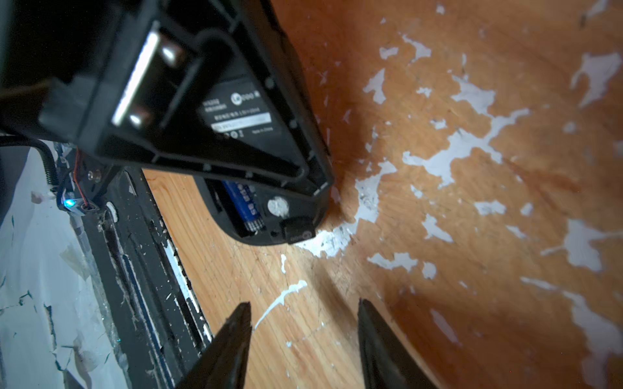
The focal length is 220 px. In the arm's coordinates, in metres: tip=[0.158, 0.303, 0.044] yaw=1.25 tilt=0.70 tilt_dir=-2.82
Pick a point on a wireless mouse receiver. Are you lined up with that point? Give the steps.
Wireless mouse receiver: pixel (298, 231)
Going straight down, the gripper lands at: (331, 290)
Gap right in the picture ≈ -0.007 m
Gap up in the picture ≈ 0.033 m
Picture right, in the arm's axes = (cos(yaw), sin(yaw)) = (cos(1.25), sin(1.25)) = (0.315, 0.949)
Picture up, in the arm's axes = (-sin(yaw), cos(yaw)) = (-0.949, 0.315)
Move = gap right · picture right + gap up · picture up = -0.007 · (0.315, 0.949) + 0.033 · (-0.949, 0.315) = (-0.034, 0.004) m
New position = tip + move = (0.158, 0.303) + (-0.034, 0.004) = (0.124, 0.307) m
Length of the move = √((-0.034)² + 0.004²) = 0.034 m
Lined up (within 0.02 m)? 0.034 ≥ 0.02, so no
